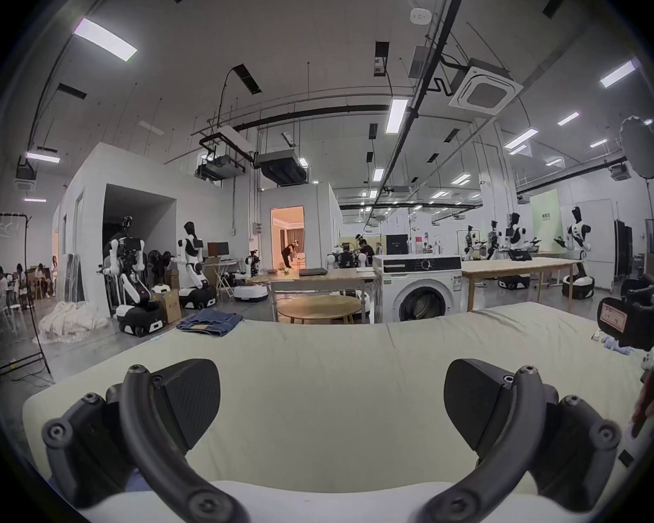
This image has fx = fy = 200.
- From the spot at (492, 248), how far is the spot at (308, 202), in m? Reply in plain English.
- Around 5.56 m.
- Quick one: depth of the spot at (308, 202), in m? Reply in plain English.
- Its depth is about 6.24 m.
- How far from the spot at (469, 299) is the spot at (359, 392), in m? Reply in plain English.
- Best guess: 1.29 m.
